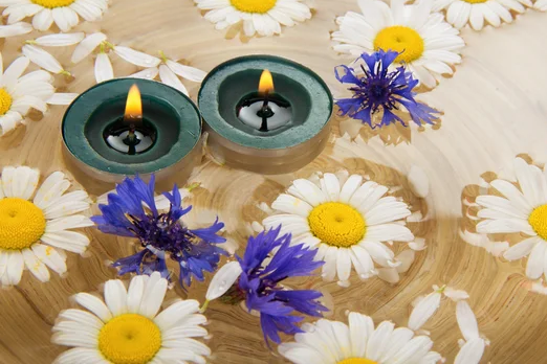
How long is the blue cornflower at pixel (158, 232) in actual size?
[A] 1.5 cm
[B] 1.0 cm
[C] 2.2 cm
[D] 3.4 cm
D
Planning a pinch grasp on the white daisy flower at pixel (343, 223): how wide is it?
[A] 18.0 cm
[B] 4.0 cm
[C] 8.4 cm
B
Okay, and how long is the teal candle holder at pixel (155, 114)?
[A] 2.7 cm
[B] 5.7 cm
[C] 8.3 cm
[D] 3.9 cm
D
